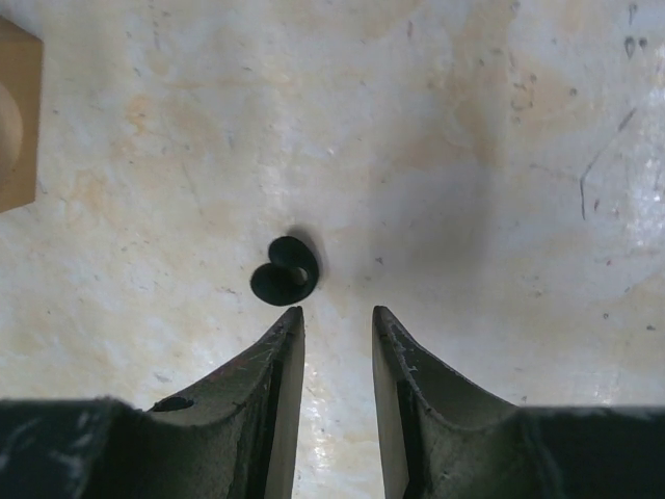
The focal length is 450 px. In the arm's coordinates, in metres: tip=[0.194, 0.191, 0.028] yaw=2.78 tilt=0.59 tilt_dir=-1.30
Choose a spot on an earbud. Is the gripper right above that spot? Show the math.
Earbud: pixel (285, 270)
Where the gripper would land: (358, 289)
Error right in the image ≈ -0.027 m
Error up in the image ≈ 0.005 m
Image right, in the arm's axes = (cos(yaw), sin(yaw)) = (cos(2.78), sin(2.78)) = (-0.935, 0.354)
Image up, in the arm's axes = (-sin(yaw), cos(yaw)) = (-0.354, -0.935)
Move = error right × image right + error up × image up = -0.027 × (-0.935, 0.354) + 0.005 × (-0.354, -0.935) = (0.023, -0.014) m
New position = tip + move = (0.194, 0.191) + (0.023, -0.014) = (0.217, 0.177) m
Distance to move = √(0.023² + (-0.014)²) = 0.027 m
Lined up (within 0.02 m)? 0.027 ≥ 0.02, so no
